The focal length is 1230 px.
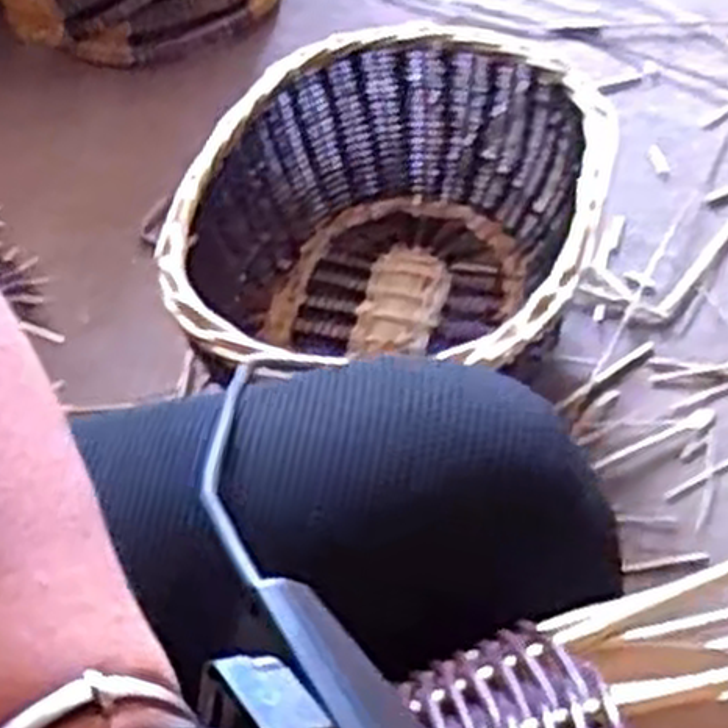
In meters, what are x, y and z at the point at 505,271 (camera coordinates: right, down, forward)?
(0.125, -0.084, 1.126)

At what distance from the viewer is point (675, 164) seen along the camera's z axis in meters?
1.240

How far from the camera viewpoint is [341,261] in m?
1.131

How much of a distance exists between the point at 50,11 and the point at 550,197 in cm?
59.9

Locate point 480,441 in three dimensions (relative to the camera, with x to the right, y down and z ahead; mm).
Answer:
(41, 27, 453)

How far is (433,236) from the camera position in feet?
3.829

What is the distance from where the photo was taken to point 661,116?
1.292 m

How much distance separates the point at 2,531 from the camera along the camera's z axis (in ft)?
0.802

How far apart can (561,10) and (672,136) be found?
0.233 m

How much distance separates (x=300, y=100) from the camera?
1.109 metres

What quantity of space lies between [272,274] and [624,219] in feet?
1.088

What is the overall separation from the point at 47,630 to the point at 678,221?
3.351ft

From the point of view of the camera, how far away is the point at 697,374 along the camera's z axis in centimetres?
105.8

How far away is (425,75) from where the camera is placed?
3.739ft

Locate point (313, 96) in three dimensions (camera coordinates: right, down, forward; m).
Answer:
(-0.047, -0.246, 1.123)

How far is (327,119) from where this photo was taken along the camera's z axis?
114.6 centimetres
